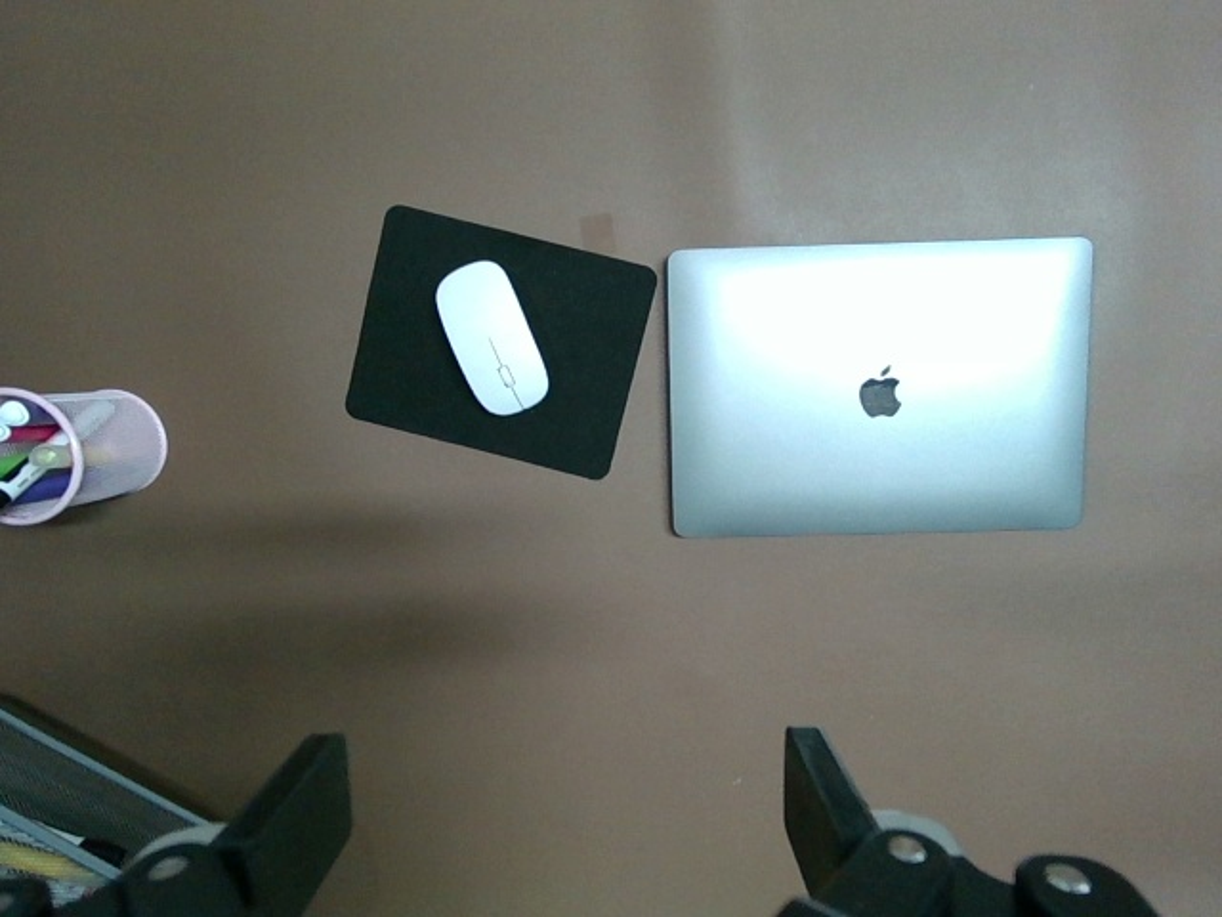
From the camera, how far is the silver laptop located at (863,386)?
Roughly 53.4 centimeters from the viewpoint.
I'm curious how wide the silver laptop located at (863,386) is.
Around 20.7 centimeters across.
